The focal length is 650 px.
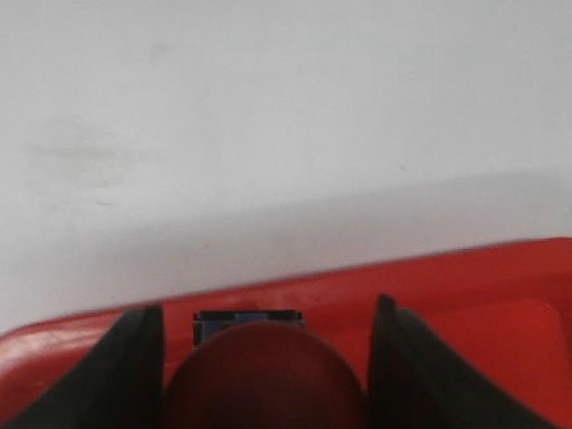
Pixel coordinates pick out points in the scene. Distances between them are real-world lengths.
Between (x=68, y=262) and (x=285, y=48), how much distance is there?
0.128 m

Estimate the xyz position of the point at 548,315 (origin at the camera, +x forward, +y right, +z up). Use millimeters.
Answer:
(284, 112, -43)

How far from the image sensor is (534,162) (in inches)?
11.49

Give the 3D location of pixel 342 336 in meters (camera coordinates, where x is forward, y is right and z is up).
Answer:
(0.265, 0.023, -0.050)

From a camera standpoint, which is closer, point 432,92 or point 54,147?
point 54,147

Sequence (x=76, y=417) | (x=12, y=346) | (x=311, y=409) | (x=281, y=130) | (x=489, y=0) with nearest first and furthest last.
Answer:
(x=76, y=417)
(x=311, y=409)
(x=12, y=346)
(x=281, y=130)
(x=489, y=0)

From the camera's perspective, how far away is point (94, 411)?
0.083 metres

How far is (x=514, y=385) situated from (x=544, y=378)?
0.015 metres

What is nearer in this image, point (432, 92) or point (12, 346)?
point (12, 346)

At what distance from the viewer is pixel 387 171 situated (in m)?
0.281

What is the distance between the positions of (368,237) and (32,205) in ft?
0.450

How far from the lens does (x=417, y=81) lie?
29.0 centimetres

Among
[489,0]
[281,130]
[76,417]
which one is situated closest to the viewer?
[76,417]

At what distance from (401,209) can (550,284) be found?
0.065 meters

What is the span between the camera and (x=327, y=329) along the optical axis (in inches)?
10.15

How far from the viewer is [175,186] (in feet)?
0.870

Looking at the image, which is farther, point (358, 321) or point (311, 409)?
point (358, 321)

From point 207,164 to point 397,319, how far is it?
169 millimetres

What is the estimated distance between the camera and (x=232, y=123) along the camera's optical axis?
273 millimetres

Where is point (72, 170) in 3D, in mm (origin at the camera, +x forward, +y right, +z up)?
(259, -86, 18)

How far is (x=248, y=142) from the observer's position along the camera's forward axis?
0.897 feet

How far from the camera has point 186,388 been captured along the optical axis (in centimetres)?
11.3

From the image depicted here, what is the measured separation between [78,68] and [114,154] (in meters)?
0.039
